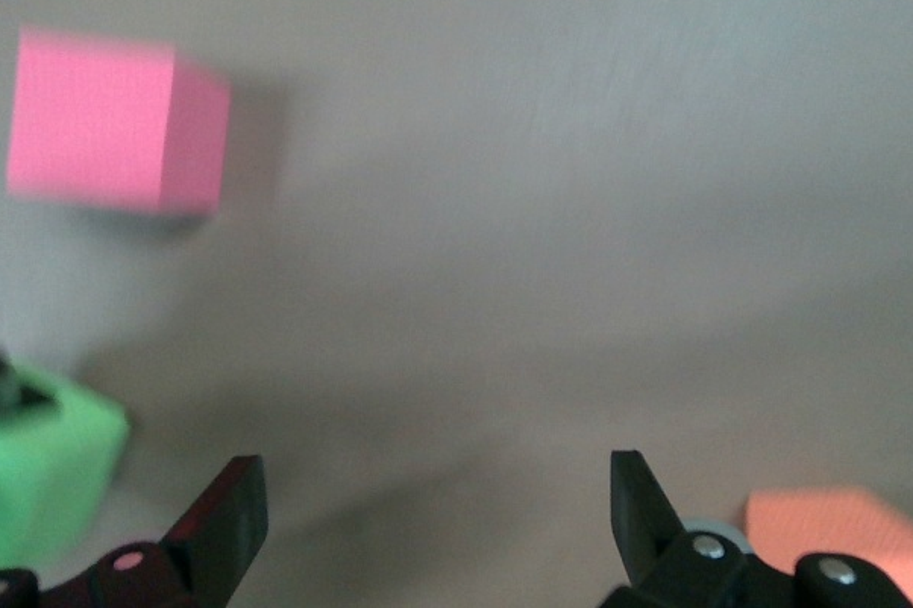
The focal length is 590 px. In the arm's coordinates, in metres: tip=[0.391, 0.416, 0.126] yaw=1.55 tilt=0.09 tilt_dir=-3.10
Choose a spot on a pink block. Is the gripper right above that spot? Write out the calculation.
Pink block: pixel (120, 122)
Spot straight below the gripper: (457, 359)
Gap right in the image ≈ -0.122 m
Gap up in the image ≈ 0.105 m
Image right, in the arm's axes = (cos(yaw), sin(yaw)) = (cos(1.55), sin(1.55)) = (0.021, 1.000)
Image up, in the arm's axes = (-sin(yaw), cos(yaw)) = (-1.000, 0.021)
Move = gap right × image right + gap up × image up = -0.122 × (0.021, 1.000) + 0.105 × (-1.000, 0.021) = (-0.108, -0.120) m
Target = tip + move = (0.391, 0.416) + (-0.108, -0.120) = (0.283, 0.296) m
Distance to move = √((-0.108)² + (-0.120)²) = 0.161 m
Lined up (within 0.02 m)? 0.161 ≥ 0.02, so no
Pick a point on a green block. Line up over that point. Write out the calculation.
Green block: pixel (56, 449)
Spot straight below the gripper: (457, 359)
Gap right in the image ≈ -0.147 m
Gap up in the image ≈ -0.016 m
Image right, in the arm's axes = (cos(yaw), sin(yaw)) = (cos(1.55), sin(1.55)) = (0.021, 1.000)
Image up, in the arm's axes = (-sin(yaw), cos(yaw)) = (-1.000, 0.021)
Move = gap right × image right + gap up × image up = -0.147 × (0.021, 1.000) + (-0.016) × (-1.000, 0.021) = (0.013, -0.147) m
Target = tip + move = (0.391, 0.416) + (0.013, -0.147) = (0.404, 0.269) m
Distance to move = √(0.013² + (-0.147)²) = 0.148 m
Lined up already (within 0.02 m)? 0.148 ≥ 0.02, so no
